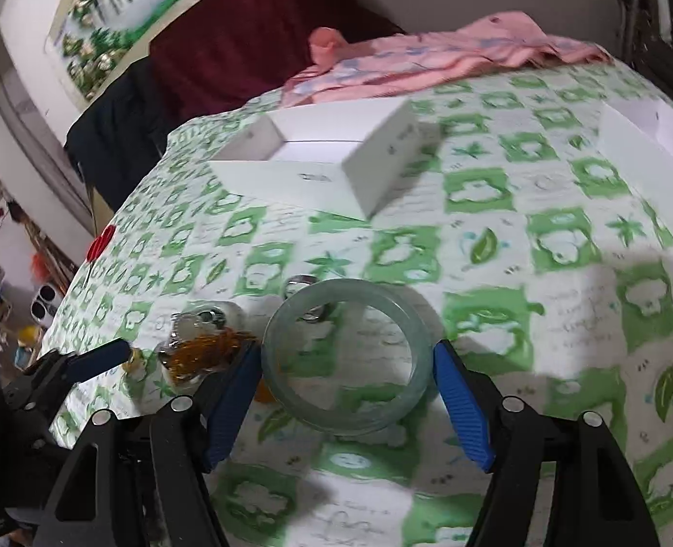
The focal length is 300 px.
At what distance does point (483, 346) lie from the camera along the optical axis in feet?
0.38

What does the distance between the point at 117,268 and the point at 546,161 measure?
0.47 meters

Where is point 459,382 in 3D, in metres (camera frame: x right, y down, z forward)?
(0.039, 0.035, 0.085)

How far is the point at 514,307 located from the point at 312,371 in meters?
0.10

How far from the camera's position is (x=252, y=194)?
0.26 metres

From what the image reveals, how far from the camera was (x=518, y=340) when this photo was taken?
109 mm

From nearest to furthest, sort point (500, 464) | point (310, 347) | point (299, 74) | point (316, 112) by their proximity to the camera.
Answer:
point (500, 464) → point (310, 347) → point (316, 112) → point (299, 74)

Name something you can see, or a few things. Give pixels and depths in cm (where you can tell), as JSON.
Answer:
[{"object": "pale green jade bangle", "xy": [347, 357]}, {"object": "open white box", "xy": [321, 166], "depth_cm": 17.1}, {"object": "green-patterned bench cloth", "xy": [566, 253], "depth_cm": 12.0}]

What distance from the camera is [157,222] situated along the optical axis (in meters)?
0.34

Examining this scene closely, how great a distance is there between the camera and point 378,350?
5.28 inches

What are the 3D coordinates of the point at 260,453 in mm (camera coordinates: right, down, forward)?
(-37, 86, 121)

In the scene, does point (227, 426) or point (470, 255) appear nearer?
point (227, 426)

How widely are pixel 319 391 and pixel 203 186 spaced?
31.2 cm

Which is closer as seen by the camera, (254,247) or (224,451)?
(224,451)

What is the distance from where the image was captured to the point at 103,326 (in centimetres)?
24.9

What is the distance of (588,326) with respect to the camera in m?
0.10

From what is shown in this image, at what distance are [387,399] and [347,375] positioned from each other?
2.3cm

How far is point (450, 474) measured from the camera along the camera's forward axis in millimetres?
89
